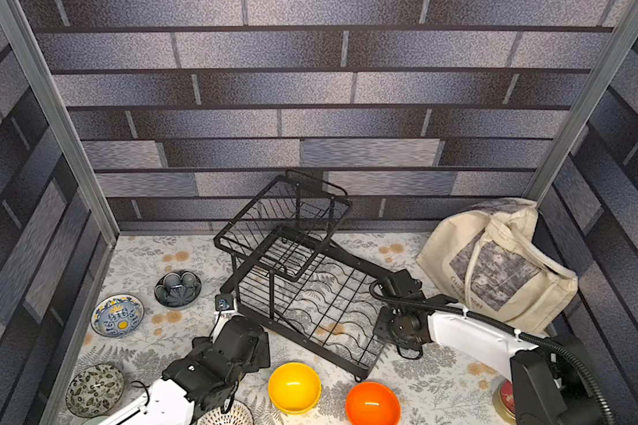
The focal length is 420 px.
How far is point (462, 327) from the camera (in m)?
0.616
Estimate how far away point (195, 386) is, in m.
0.573
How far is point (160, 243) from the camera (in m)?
1.217
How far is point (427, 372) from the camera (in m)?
0.961
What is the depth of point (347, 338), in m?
1.012
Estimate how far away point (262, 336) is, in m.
0.647
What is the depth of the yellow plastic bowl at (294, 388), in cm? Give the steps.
Endpoints: (267, 388), (321, 388)
Real size ≈ 11.5 cm
Size in pixels = 321 - 267 = 54 px
Distance from the camera = focal length * real size / size in pixels = 420 * 11.5 / 54 = 89.4 cm
